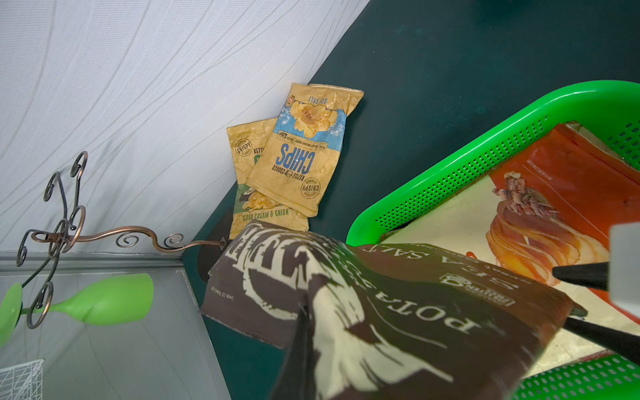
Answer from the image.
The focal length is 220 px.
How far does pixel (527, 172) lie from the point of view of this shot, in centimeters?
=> About 29 cm from the camera.
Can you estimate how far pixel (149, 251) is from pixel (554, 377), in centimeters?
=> Around 75 cm.
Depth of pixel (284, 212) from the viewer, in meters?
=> It's about 0.50 m away.
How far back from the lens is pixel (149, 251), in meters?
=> Close to 0.56 m.
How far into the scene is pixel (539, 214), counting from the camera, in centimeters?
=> About 27 cm from the camera.
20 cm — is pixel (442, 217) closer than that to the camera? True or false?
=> false
